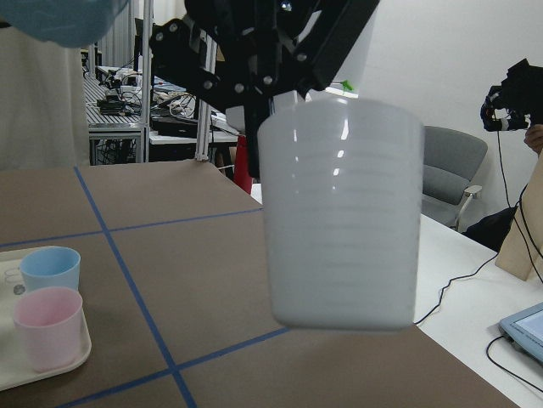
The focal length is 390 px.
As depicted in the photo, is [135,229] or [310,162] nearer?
[310,162]

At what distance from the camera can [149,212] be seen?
92.8 cm

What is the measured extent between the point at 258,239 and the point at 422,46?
92.80 inches

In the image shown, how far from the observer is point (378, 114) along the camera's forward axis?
0.15 meters

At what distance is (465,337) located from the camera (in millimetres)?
834

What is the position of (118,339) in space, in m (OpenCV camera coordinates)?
(-0.219, 0.194, 0.556)

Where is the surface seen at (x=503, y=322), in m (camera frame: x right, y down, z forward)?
(0.498, 0.258, 0.844)

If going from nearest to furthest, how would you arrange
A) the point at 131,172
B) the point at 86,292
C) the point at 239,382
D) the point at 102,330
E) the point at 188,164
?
the point at 239,382, the point at 102,330, the point at 86,292, the point at 131,172, the point at 188,164

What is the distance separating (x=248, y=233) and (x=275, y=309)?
73.0 centimetres

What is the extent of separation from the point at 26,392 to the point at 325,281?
0.48 metres

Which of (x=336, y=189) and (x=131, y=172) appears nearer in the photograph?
(x=336, y=189)

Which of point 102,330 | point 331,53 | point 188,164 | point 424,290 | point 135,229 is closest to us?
point 331,53

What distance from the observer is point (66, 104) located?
1.53m

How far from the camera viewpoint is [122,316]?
600mm

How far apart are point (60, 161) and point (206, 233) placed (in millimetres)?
1052

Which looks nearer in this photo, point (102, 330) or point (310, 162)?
point (310, 162)

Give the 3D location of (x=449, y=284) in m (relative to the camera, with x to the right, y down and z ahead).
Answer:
(0.460, 0.212, 1.022)

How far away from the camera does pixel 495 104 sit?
1.15m

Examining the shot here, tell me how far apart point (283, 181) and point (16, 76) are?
161.3 centimetres

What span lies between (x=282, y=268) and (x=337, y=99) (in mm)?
73

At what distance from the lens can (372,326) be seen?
15.4 centimetres

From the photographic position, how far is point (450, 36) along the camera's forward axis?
8.149 ft

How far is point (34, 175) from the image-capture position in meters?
1.02
